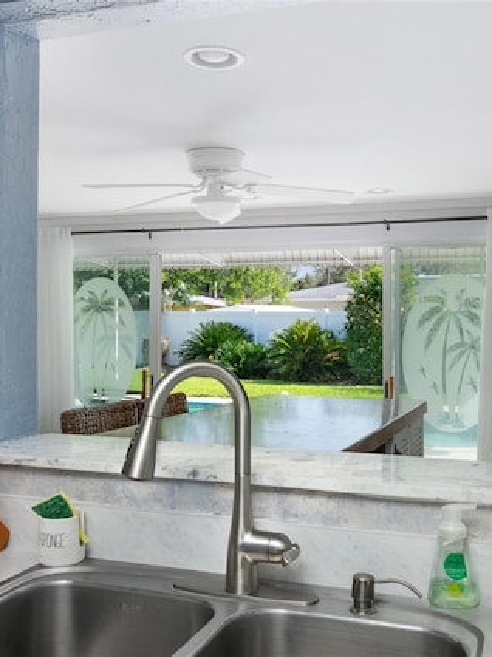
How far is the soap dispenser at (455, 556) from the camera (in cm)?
111.4
